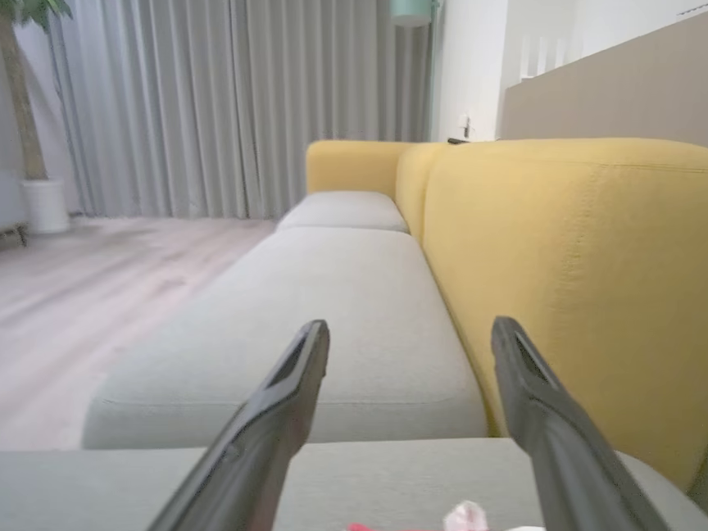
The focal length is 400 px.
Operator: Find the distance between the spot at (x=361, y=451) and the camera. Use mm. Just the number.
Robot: 398
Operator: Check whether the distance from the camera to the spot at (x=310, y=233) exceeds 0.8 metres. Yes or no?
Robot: yes
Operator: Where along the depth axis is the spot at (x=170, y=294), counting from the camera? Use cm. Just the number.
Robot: 186.2
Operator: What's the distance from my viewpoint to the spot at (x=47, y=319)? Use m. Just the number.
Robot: 1.618
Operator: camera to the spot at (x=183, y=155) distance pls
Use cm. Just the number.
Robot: 355.1
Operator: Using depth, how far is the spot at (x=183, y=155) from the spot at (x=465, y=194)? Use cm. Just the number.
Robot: 319.7
